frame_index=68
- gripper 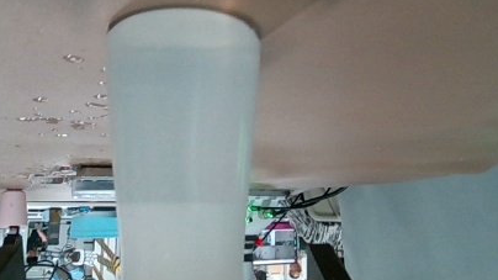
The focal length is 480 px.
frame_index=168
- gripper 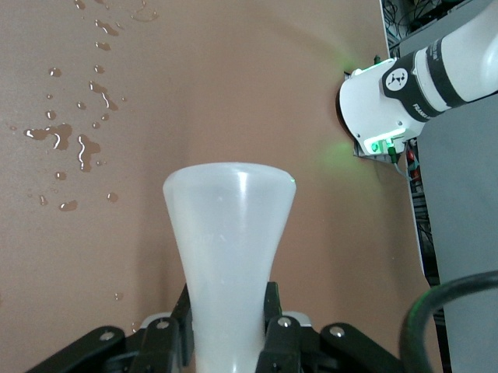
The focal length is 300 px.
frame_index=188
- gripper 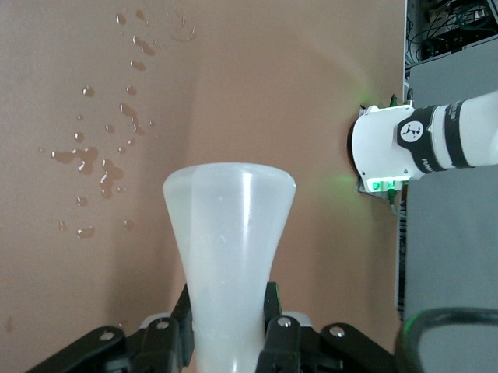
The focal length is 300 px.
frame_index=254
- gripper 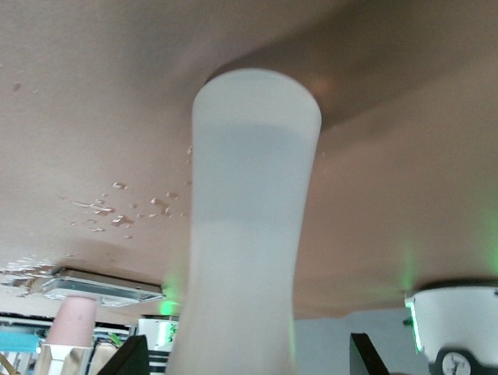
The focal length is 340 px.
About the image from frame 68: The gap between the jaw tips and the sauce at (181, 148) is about 0.04 metres.
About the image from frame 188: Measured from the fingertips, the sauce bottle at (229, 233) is 0.06 metres away.
